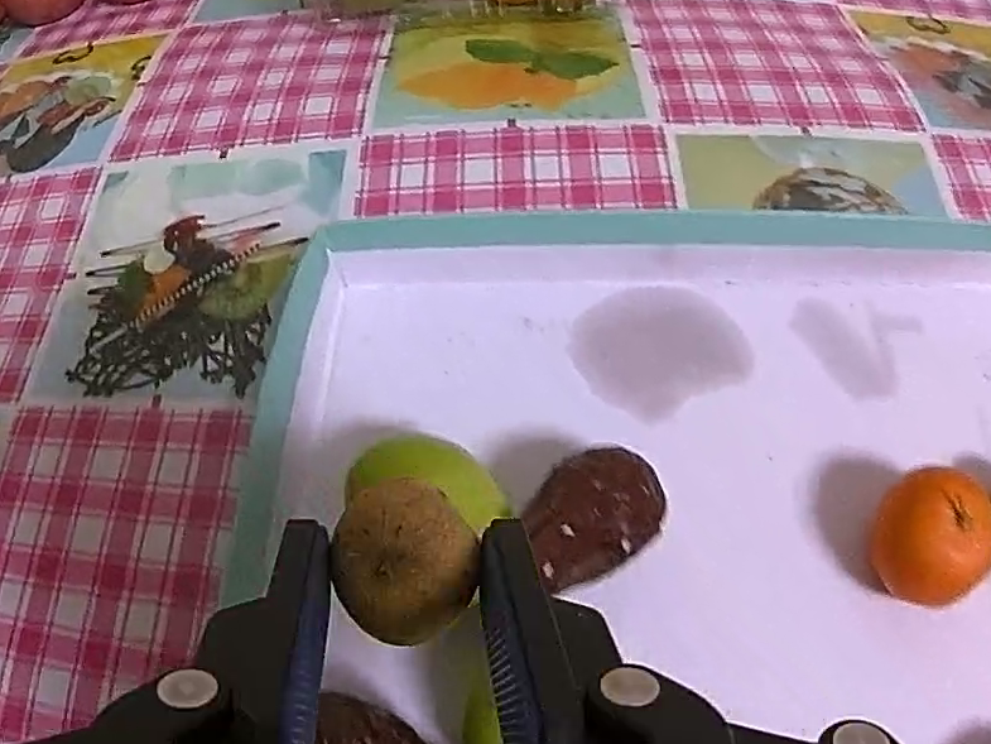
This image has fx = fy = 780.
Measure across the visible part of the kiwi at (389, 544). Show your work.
Actual size ≈ 2.5 cm
Edge pixels: (354, 497), (448, 622)
Size in the image = √((448 - 354)² + (622 - 497)²) = 156 px
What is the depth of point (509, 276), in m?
0.263
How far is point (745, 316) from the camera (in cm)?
24.1
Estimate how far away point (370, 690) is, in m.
0.194
